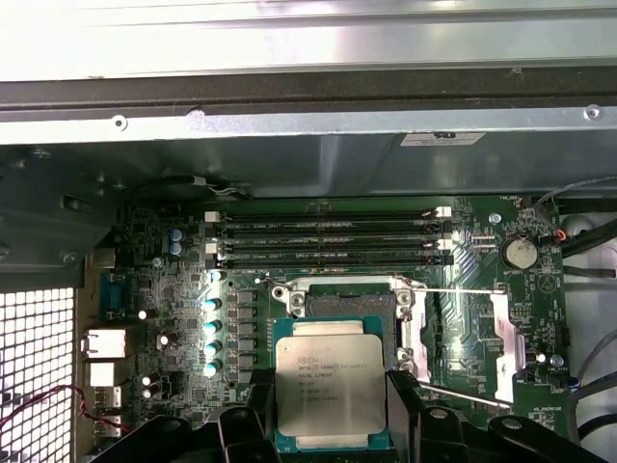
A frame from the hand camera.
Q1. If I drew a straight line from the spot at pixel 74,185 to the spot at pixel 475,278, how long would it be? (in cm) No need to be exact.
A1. It's about 24 centimeters.

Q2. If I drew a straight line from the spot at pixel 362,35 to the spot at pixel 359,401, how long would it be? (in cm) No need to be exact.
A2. It's about 26 centimeters.

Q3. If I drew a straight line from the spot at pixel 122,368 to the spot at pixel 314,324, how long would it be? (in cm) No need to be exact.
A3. It's about 15 centimeters.

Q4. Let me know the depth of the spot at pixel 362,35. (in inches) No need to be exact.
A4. It's roughly 11 inches from the lens.

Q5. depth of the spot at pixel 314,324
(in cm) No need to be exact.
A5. Maybe 16 centimeters.

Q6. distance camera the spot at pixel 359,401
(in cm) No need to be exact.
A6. 15 centimeters.

